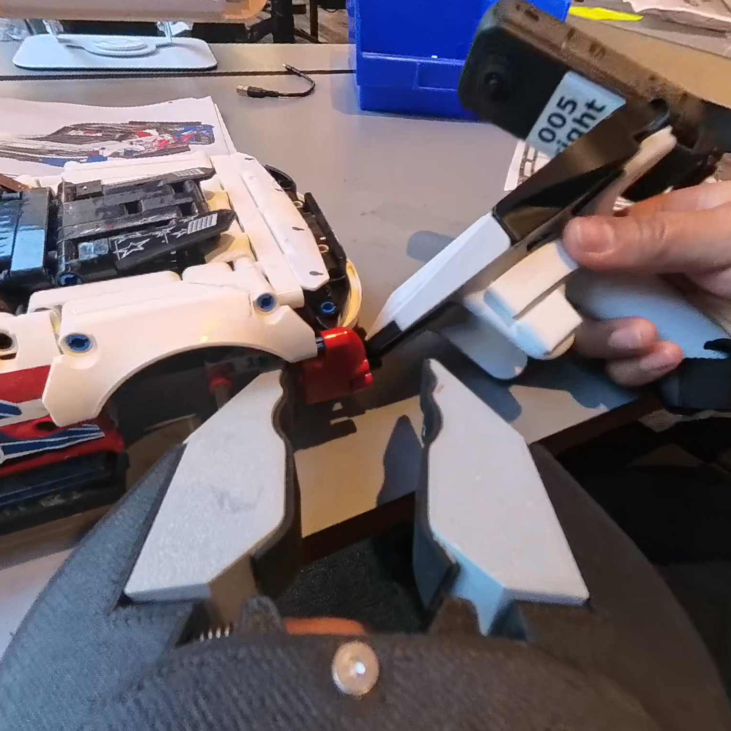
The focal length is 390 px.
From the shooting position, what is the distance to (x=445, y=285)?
14.7cm

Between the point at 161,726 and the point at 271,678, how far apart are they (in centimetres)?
1.3

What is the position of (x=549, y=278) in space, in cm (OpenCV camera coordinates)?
(7.0, -3.2, 15.2)

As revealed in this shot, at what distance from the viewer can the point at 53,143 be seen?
32.0 centimetres

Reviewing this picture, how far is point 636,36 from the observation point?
44.9 cm

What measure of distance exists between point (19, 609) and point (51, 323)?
8.8 cm

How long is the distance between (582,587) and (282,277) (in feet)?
0.355

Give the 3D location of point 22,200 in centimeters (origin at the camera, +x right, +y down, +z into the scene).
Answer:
(-11.3, -5.3, 13.0)

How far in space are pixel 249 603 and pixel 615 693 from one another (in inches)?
2.04

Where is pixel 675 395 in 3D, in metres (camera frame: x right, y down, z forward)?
(0.139, 0.015, 0.176)

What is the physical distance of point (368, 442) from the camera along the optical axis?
0.162 m

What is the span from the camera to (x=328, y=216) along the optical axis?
29.2 centimetres

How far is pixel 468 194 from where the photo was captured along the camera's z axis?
0.339m

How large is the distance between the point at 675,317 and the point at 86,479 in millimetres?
227

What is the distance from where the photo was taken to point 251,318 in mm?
112

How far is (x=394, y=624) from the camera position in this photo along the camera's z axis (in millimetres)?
681

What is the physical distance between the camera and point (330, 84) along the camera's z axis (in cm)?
53.1
